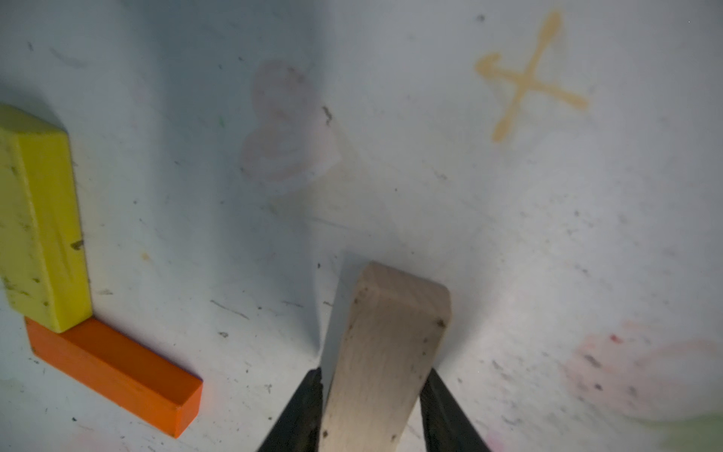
Prompt: Question for the scene: gripper goes 10 mm ahead in its facing direction — is the orange block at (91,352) still beyond it? (yes/no)
Response: yes

Prompt: Checking alignment with the orange block: does the arm go left or right?
Response: left

